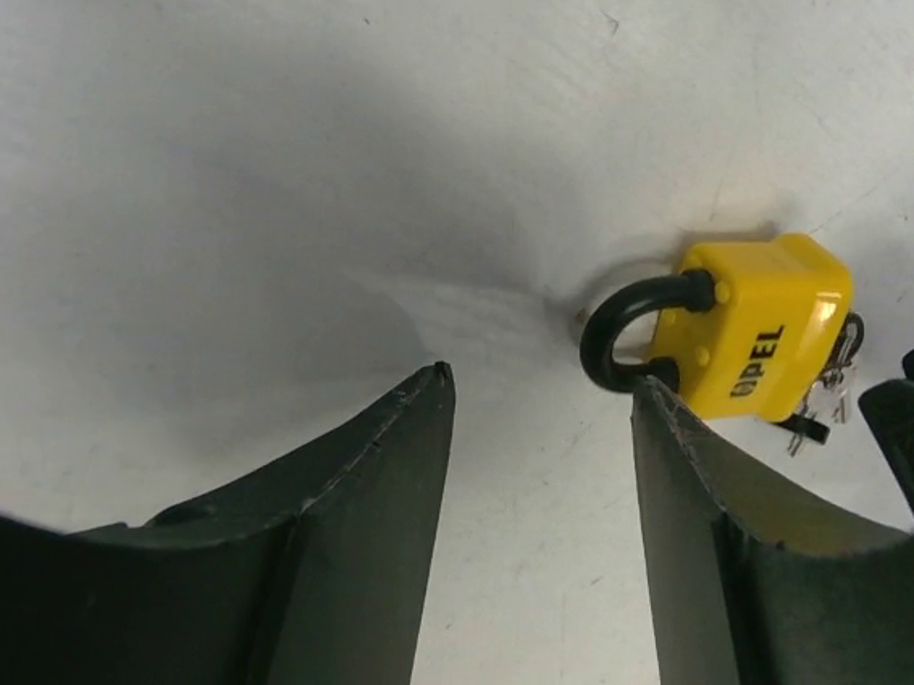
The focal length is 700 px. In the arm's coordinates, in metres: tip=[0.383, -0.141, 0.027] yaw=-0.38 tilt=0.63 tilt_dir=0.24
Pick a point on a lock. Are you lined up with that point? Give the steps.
Lock: pixel (759, 325)
Where the gripper would land, going straight down: (502, 344)
Error right in the image ≈ 0.052 m
Error up in the image ≈ 0.004 m
Image right, in the arm's axes = (cos(yaw), sin(yaw)) = (cos(-0.38), sin(-0.38)) = (0.929, -0.371)
Image up, in the arm's axes = (-sin(yaw), cos(yaw)) = (0.371, 0.929)
Move = error right · image right + error up · image up = 0.052 · (0.929, -0.371) + 0.004 · (0.371, 0.929) = (0.050, -0.016) m
Goal = tip + move = (0.383, -0.141) + (0.050, -0.016) = (0.433, -0.157) m
Distance to move = √(0.050² + (-0.016)²) = 0.052 m
Lined up (within 0.02 m)? 0.052 ≥ 0.02, so no
